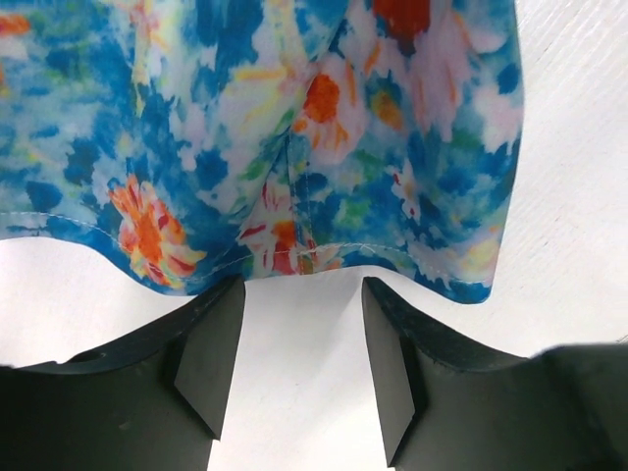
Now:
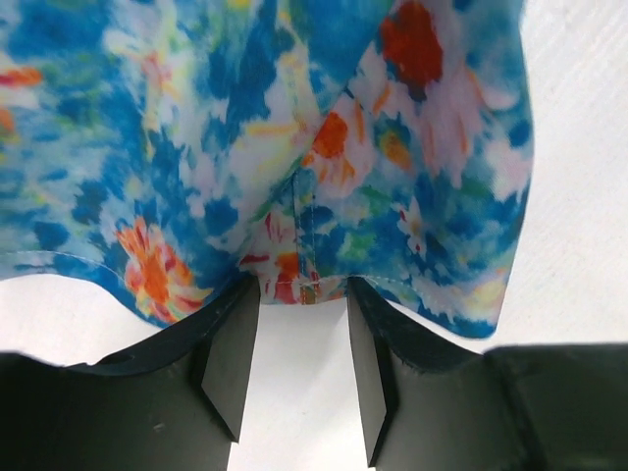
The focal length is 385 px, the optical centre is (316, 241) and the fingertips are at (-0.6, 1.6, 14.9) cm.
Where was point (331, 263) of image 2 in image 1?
[327, 231]
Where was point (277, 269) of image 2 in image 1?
[274, 237]
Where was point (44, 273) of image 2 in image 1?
[38, 236]
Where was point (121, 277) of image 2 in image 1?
[115, 238]
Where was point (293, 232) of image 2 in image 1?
[289, 200]
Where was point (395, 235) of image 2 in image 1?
[390, 201]
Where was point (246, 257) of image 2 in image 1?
[245, 231]
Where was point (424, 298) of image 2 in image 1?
[420, 265]
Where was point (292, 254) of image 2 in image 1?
[289, 222]
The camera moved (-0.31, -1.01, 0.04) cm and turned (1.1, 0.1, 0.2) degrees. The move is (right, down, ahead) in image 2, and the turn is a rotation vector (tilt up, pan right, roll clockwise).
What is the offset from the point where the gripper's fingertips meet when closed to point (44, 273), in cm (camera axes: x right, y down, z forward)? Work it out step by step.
Match in image 1: (38, 236)
Lens distortion: small
Corrected for the turn = (38, 236) rotated by (-1.1, -0.1, -0.2) degrees = (37, 244)
Shift in y = 244 − 273 = -29 px
Pixels from centre = 244 − 241 = 3 px
Depth = (focal length × move down − pixels from centre × move ahead) ÷ shift = (385 × (-1.01) − 3 × 0.04) ÷ (-29) = (-388.85 − 0.12) ÷ (-29) = -388.97 ÷ (-29) = 13.4 cm
Right of the camera = (x − centre x) × depth ÷ focal length = (44 − 316) × 13.4 ÷ 385 = -9.5 cm
Down from the camera = (y − centre y) × depth ÷ focal length = (273 − 241) × 13.4 ÷ 385 = 1.1 cm
Offset = (right, down, depth) − fingertips = (-9.5, 1.1, 13.4) − (-0.6, 1.6, 14.9) = (-8.9, -0.5, -1.5) cm
Between the fingers? no
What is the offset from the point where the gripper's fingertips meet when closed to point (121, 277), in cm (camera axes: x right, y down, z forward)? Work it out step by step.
Match in image 1: (115, 238)
Lens distortion: small
Corrected for the turn = (115, 238) rotated by (-1.1, -0.1, -0.2) degrees = (114, 246)
Shift in y = 246 − 277 = -31 px
Pixels from centre = 246 − 241 = 5 px
Depth = (focal length × move down − pixels from centre × move ahead) ÷ shift = (385 × (-1.01) − 5 × 0.04) ÷ (-31) = (-388.85 − 0.2) ÷ (-31) = -389.05 ÷ (-31) = 12.6 cm
Right of the camera = (x − centre x) × depth ÷ focal length = (121 − 316) × 12.6 ÷ 385 = -6.4 cm
Down from the camera = (y − centre y) × depth ÷ focal length = (277 − 241) × 12.6 ÷ 385 = 1.2 cm
Offset = (right, down, depth) − fingertips = (-6.4, 1.2, 12.6) − (-0.6, 1.6, 14.9) = (-5.8, -0.4, -2.3) cm
Between the fingers? no
